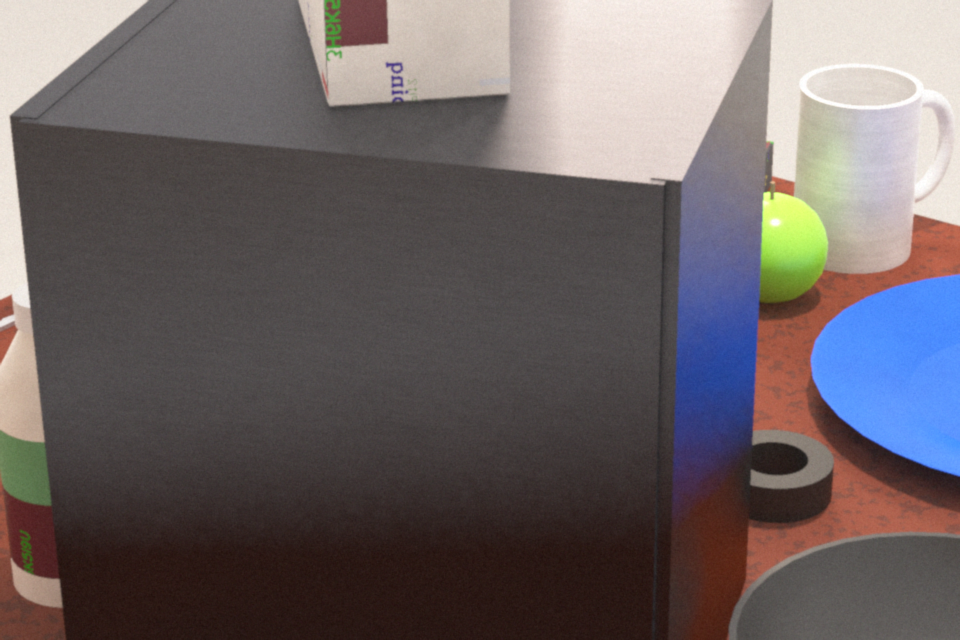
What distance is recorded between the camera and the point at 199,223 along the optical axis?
84.1 cm

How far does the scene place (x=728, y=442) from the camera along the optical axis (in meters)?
0.968

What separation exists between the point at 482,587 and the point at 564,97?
7.20 inches

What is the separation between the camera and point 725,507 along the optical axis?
98.1cm

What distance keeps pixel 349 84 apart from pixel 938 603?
36.2 centimetres

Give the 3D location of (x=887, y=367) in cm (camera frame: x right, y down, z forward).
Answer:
(21.3, 2.5, 123.8)

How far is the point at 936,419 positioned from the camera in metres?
1.197

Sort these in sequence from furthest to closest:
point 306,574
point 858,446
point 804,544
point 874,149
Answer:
point 874,149 > point 858,446 > point 804,544 > point 306,574

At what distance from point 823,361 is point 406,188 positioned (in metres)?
0.466

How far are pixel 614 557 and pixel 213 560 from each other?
15.8cm

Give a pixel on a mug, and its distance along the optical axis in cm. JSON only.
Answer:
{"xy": [866, 161], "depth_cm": 132.7}

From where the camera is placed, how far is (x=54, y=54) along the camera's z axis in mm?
3988

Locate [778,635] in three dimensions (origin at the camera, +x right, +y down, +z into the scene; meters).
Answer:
(0.125, 0.132, 0.990)

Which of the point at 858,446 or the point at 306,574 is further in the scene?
the point at 858,446

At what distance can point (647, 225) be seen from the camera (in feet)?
2.606

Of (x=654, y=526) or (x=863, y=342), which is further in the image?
(x=863, y=342)

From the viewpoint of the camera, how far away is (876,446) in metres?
1.181

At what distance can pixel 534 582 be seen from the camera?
87.0cm
